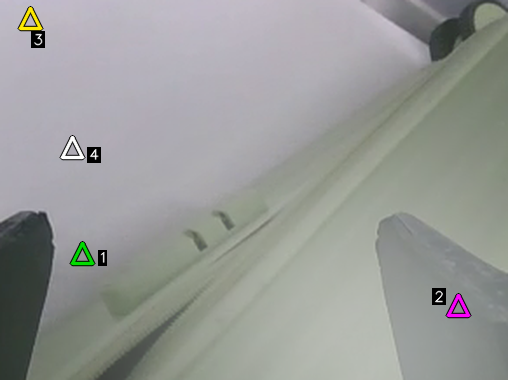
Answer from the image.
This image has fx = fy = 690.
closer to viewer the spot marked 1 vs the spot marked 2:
the spot marked 2
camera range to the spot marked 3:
354 millimeters
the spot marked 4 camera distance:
364 millimeters
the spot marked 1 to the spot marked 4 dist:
57 millimeters
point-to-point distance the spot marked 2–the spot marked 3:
316 millimeters
